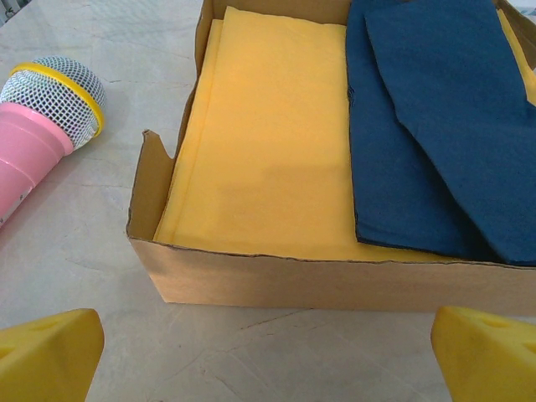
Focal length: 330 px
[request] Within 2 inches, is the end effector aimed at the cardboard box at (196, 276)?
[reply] yes
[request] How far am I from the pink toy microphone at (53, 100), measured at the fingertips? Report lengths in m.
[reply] roughly 0.162 meters
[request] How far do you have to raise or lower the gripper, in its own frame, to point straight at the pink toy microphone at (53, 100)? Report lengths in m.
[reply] 0.045 meters up
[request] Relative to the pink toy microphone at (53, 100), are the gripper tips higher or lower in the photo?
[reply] lower
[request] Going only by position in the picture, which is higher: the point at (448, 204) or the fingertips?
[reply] the point at (448, 204)
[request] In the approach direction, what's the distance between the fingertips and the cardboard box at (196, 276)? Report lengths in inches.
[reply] roughly 1.1 inches
